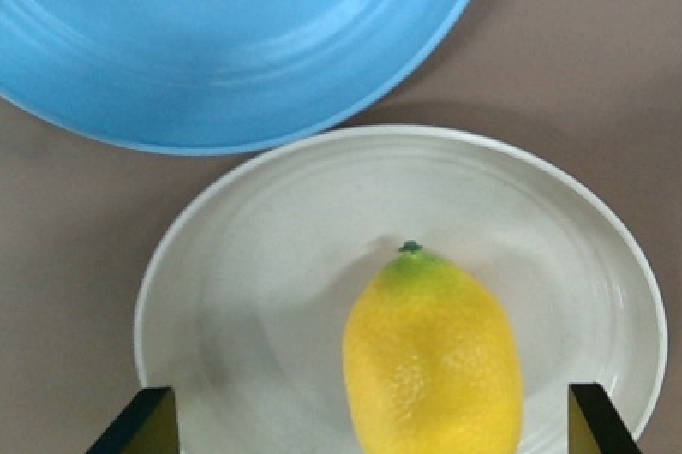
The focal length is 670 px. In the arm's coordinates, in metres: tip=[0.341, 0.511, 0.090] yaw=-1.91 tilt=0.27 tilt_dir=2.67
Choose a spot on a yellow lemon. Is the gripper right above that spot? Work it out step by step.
Yellow lemon: pixel (432, 374)
Spot straight below the gripper: (391, 261)
Offset right in the picture ≈ 0.014 m
Offset up in the picture ≈ -0.022 m
Picture right, in the arm's axes = (cos(yaw), sin(yaw)) = (cos(-1.91), sin(-1.91)) = (-0.333, -0.943)
Picture up, in the arm's axes = (-sin(yaw), cos(yaw)) = (0.943, -0.333)
Move = offset right × picture right + offset up × picture up = 0.014 × (-0.333, -0.943) + (-0.022) × (0.943, -0.333) = (-0.025, -0.006) m
Target = tip + move = (0.341, 0.511) + (-0.025, -0.006) = (0.316, 0.505) m
Length of the move = √((-0.025)² + (-0.006)²) = 0.026 m
Lined up (within 0.02 m)? 0.026 ≥ 0.02, so no
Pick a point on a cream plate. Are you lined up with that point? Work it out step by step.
Cream plate: pixel (242, 304)
Spot straight below the gripper: (391, 261)
Offset right in the picture ≈ -0.059 m
Offset up in the picture ≈ -0.030 m
Picture right, in the arm's axes = (cos(yaw), sin(yaw)) = (cos(-1.91), sin(-1.91)) = (-0.333, -0.943)
Picture up, in the arm's axes = (-sin(yaw), cos(yaw)) = (0.943, -0.333)
Move = offset right × picture right + offset up × picture up = -0.059 × (-0.333, -0.943) + (-0.030) × (0.943, -0.333) = (-0.009, 0.066) m
Target = tip + move = (0.341, 0.511) + (-0.009, 0.066) = (0.332, 0.577) m
Length of the move = √((-0.009)² + 0.066²) = 0.067 m
Lined up (within 0.02 m)? 0.067 ≥ 0.02, so no
